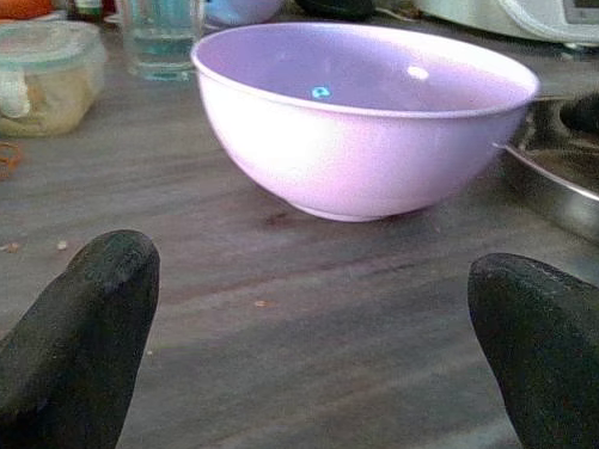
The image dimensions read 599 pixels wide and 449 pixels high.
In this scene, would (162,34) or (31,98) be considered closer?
(31,98)

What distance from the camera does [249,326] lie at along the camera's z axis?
0.16 meters

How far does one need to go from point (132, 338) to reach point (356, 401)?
0.255ft

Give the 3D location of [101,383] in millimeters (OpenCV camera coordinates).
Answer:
(-29, 23, 69)

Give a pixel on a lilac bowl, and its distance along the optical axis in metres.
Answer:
(360, 115), 0.153 metres

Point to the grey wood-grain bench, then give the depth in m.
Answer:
(254, 343), 0.152 m

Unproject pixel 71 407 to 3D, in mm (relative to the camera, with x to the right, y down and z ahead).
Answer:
(-30, 24, 60)

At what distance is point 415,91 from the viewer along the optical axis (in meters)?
0.26

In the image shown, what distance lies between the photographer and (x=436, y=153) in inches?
6.45

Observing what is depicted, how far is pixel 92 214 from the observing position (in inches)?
8.13

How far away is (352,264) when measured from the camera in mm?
190

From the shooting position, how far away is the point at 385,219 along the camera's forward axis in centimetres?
22.0

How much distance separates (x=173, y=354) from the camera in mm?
145

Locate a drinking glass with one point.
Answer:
[159,8]

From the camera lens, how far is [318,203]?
0.630 feet

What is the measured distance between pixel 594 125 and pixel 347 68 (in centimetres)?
14.8

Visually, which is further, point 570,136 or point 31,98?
point 570,136

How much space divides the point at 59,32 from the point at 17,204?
5.23 inches

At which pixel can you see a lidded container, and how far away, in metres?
(29,78), 0.242 metres

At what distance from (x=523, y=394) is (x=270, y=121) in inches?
4.58
